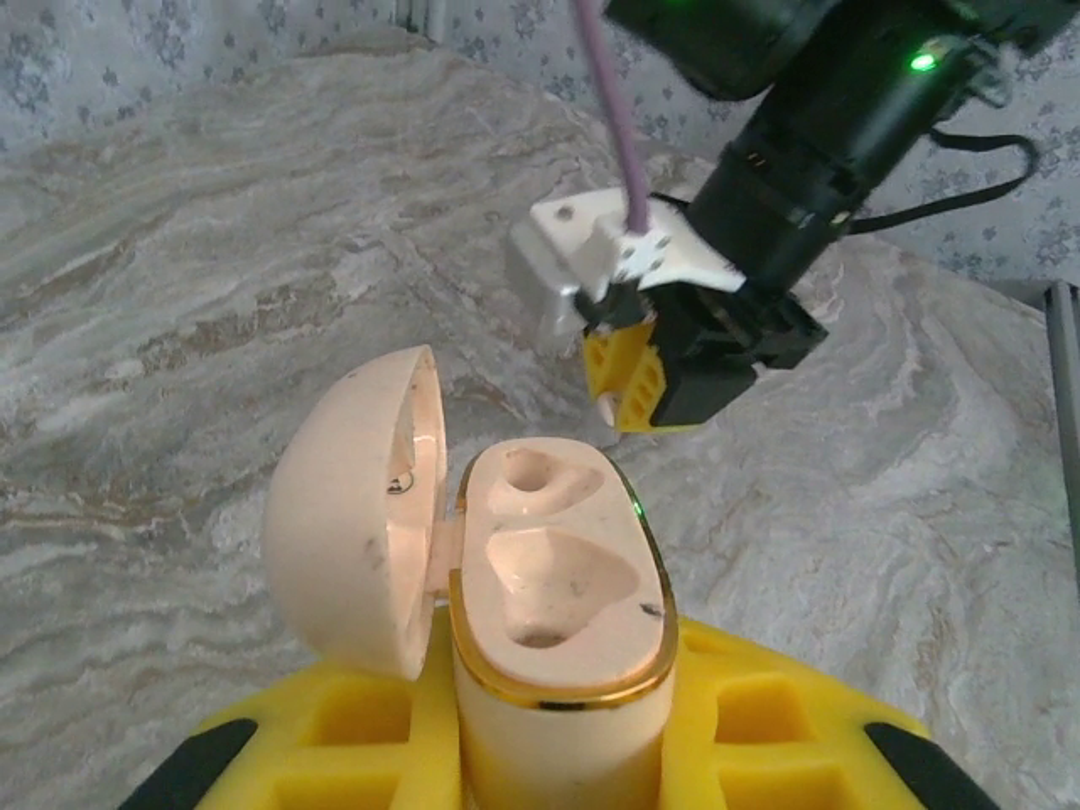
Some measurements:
Which way must the lid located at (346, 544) move to be centred horizontally in the photo, right or left? Right.
in this photo, which way does the lid have to slide to end up at the peach charging case located at (545, 566): right or left? Right.
Does the lid measure wider than 1.8 inches? Yes or no? No.
